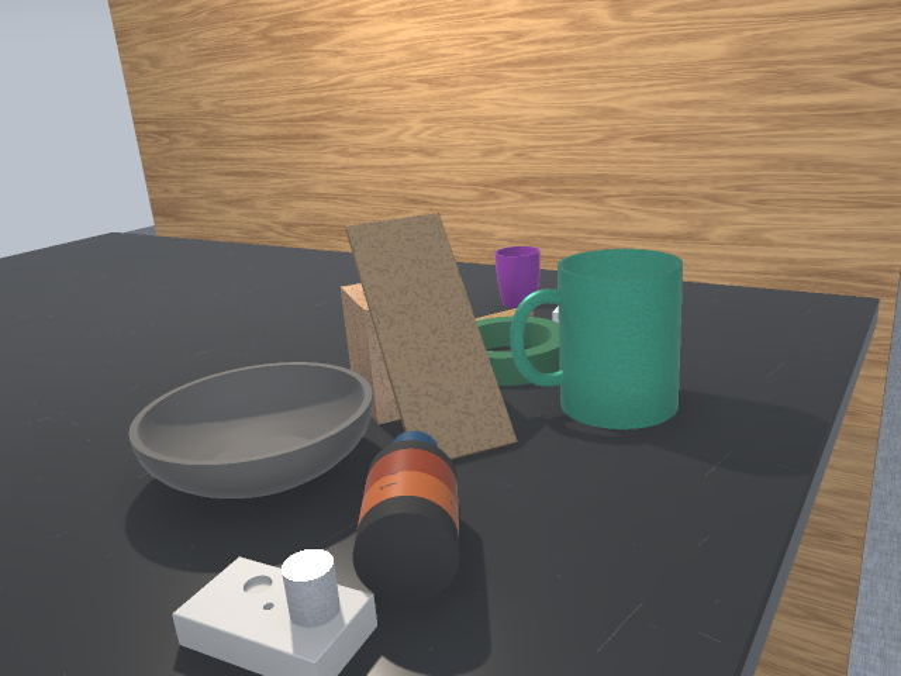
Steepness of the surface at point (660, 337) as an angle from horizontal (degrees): 90
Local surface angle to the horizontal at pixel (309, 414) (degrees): 37
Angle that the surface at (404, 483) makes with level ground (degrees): 1
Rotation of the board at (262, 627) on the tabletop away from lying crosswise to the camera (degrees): 26
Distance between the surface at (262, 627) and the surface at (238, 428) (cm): 23.1
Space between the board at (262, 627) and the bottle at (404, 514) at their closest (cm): 0.9
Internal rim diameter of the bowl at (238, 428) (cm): 14.4
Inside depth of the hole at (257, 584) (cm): 0.3
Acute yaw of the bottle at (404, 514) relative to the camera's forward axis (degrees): 1
